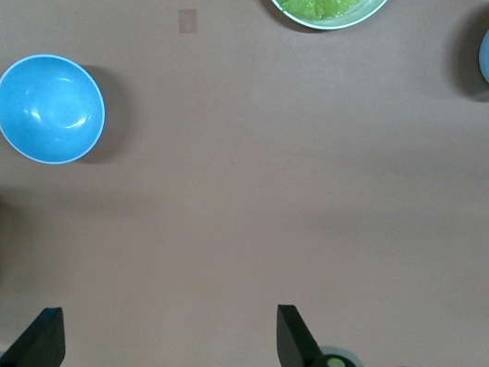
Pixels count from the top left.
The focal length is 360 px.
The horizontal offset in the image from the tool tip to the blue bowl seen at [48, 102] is 7.5 inches left.
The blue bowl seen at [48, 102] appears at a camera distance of 19.3 inches.
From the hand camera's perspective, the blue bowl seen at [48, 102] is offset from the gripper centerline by 5.3 inches up.
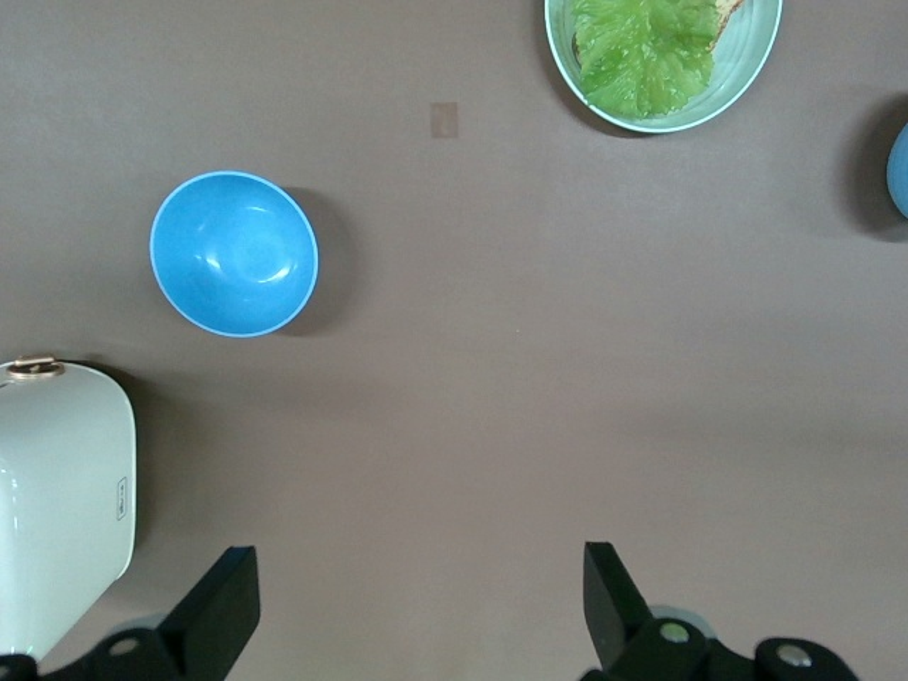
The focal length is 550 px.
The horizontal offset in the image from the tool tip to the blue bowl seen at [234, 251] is 7.6 inches left.
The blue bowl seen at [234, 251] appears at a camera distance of 19.5 inches.
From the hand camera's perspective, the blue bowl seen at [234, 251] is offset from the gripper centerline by 4.7 inches up.
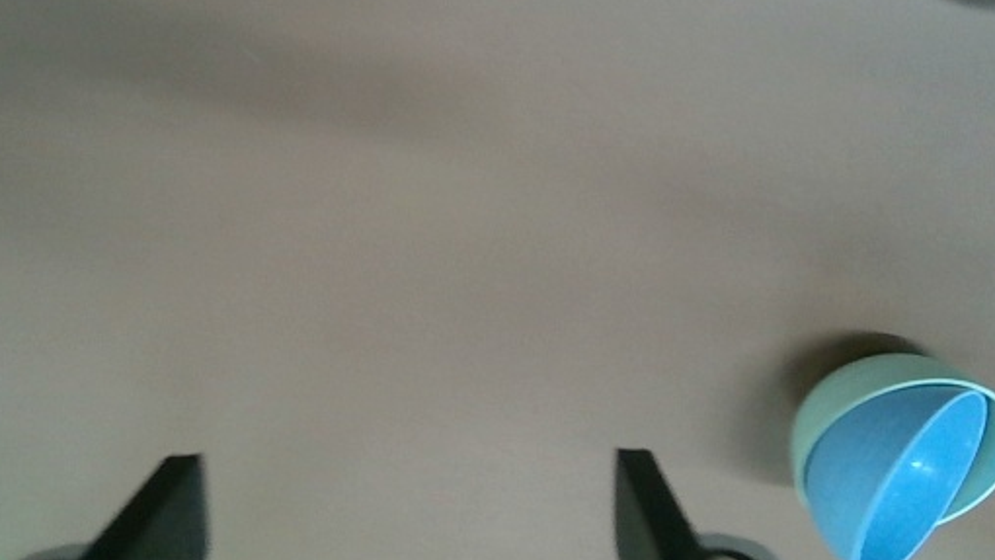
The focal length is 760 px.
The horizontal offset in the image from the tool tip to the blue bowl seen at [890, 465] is 9.8 inches right.
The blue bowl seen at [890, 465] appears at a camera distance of 16.4 inches.
